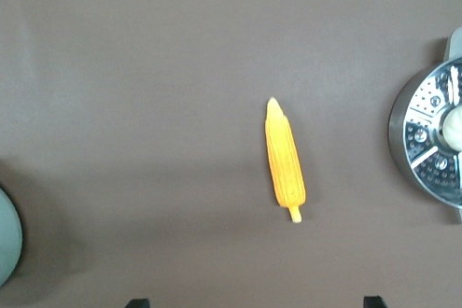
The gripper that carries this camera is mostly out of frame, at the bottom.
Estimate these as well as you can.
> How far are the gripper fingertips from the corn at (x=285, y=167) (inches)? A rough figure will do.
17 inches
